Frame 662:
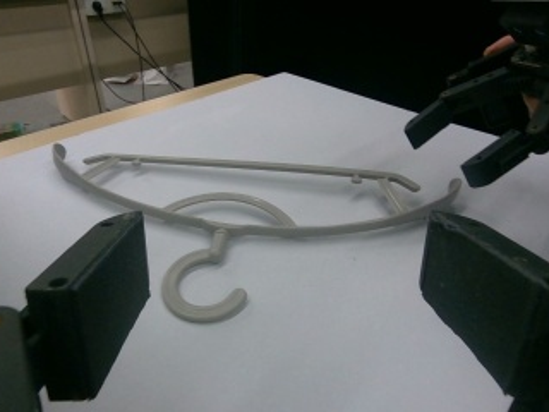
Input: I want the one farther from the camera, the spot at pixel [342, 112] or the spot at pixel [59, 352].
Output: The spot at pixel [342, 112]
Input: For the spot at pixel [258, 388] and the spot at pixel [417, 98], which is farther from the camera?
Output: The spot at pixel [417, 98]
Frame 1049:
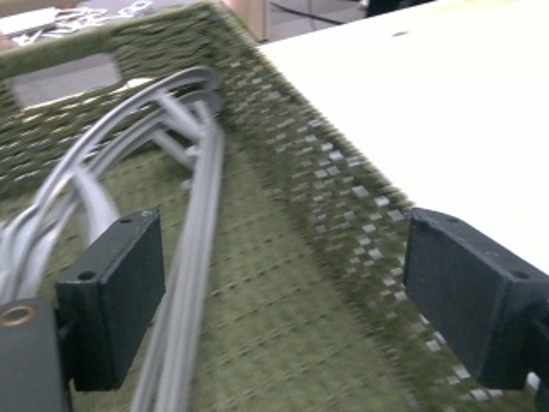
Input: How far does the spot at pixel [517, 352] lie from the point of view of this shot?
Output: ~7.3 cm
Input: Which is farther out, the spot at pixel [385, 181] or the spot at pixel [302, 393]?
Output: The spot at pixel [302, 393]
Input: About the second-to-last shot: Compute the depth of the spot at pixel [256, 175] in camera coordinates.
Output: ~39.8 cm
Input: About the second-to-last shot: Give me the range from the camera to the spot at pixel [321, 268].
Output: ~29.3 cm
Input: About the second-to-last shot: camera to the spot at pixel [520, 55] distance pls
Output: ~28.6 cm
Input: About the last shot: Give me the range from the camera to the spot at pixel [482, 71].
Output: ~45.3 cm
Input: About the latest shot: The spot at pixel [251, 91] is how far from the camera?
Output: ~28.5 cm
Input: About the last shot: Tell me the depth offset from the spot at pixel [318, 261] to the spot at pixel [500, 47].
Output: ~20.7 cm
